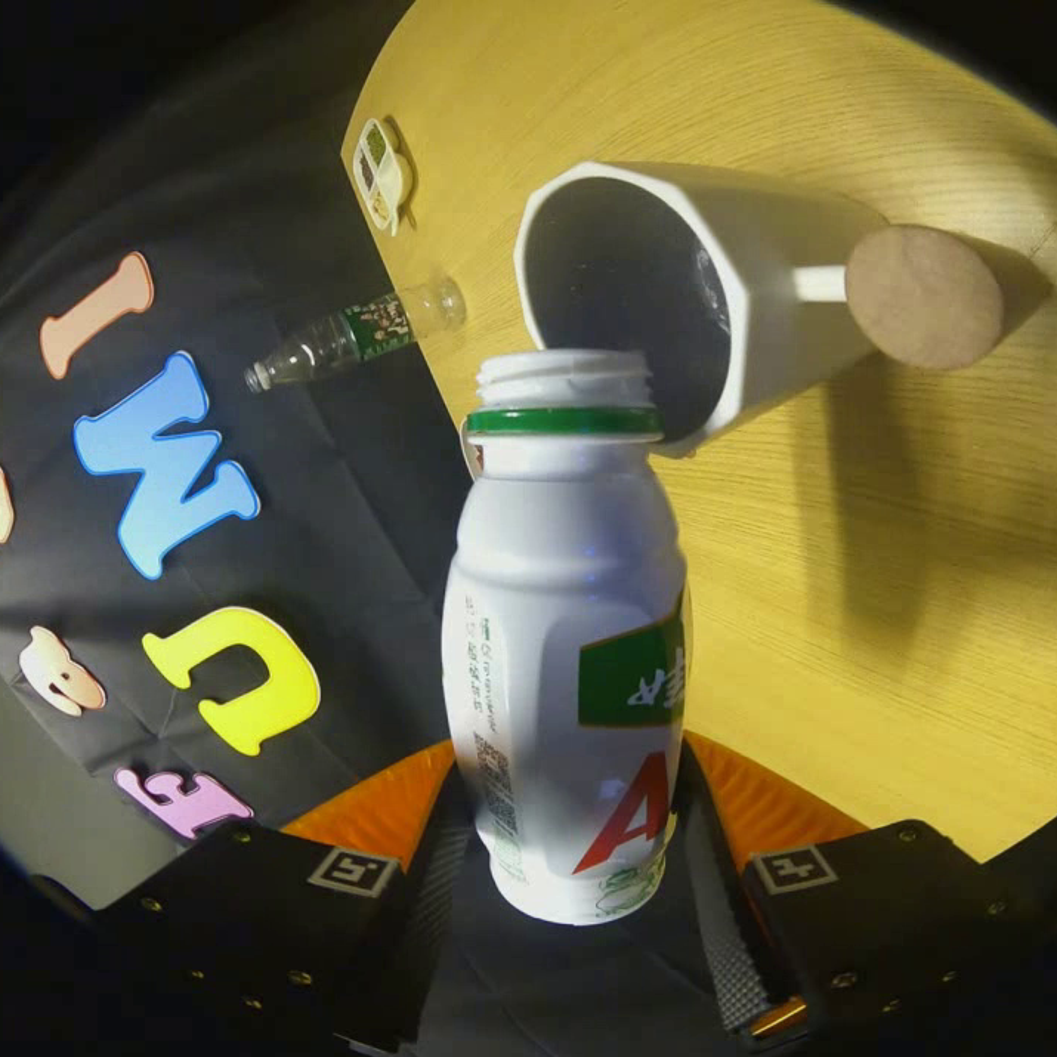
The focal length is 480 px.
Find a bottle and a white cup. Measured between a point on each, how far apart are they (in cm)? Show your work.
Bottle: at (566, 603), depth ≈ 8.2 cm
White cup: at (606, 312), depth ≈ 13.5 cm
Offset in the image plane ≈ 9.6 cm
Depth offset = 13.5 - 8.2 = 5.3 cm
Total distance = sqrt(offset in the image plane^2 + depth offset^2) = sqrt(9.6^2 + 5.3^2) = 11.0 cm
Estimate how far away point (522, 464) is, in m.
0.085
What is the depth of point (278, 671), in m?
0.686
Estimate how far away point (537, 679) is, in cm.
8.4
